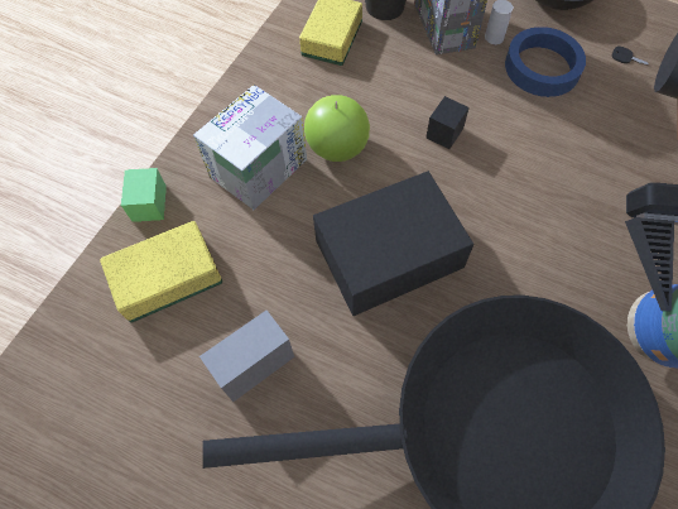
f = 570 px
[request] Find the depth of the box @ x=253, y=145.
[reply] Looking through the camera, the box @ x=253, y=145 is about 60.3 cm away.
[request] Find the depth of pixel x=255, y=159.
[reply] Looking through the camera, pixel x=255, y=159 is about 59.8 cm away.
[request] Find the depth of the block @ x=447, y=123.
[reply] Looking through the camera, the block @ x=447, y=123 is about 66.3 cm away.
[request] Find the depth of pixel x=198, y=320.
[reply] Looking through the camera, pixel x=198, y=320 is about 60.3 cm away.
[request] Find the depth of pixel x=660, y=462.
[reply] Looking through the camera, pixel x=660, y=462 is about 48.4 cm away.
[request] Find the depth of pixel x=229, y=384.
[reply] Looking through the camera, pixel x=229, y=384 is about 52.0 cm away.
